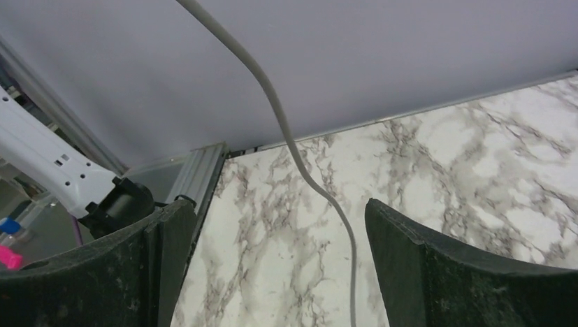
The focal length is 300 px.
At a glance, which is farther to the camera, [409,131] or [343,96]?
[343,96]

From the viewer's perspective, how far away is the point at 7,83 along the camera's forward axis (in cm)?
59.1

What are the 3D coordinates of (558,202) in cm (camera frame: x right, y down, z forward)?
(30.9, 4.5, 34.4)

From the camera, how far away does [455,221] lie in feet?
1.210

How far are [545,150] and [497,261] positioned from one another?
1.453 ft

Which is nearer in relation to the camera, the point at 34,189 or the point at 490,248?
the point at 490,248

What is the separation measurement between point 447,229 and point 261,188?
0.304 meters

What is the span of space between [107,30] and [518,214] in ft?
2.297

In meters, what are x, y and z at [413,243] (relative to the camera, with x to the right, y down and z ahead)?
(0.037, 0.024, 0.089)

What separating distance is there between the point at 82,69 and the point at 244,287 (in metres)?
0.542

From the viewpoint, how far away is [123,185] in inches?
16.24

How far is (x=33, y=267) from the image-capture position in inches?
2.69

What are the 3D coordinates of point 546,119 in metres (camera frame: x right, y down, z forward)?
(0.376, -0.065, 0.439)

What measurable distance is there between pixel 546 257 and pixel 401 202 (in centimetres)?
16.2

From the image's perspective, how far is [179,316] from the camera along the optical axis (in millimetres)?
402

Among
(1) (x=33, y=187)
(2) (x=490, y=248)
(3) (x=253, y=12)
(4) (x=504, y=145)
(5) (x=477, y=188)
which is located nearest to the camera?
(2) (x=490, y=248)

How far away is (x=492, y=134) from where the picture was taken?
45.3cm

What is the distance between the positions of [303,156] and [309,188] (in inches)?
3.40

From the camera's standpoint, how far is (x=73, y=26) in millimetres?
552

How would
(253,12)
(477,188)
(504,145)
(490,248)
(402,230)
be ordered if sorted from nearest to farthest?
(402,230)
(490,248)
(477,188)
(504,145)
(253,12)

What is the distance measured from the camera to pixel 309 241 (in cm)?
42.1

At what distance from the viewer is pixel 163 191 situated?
2.108ft
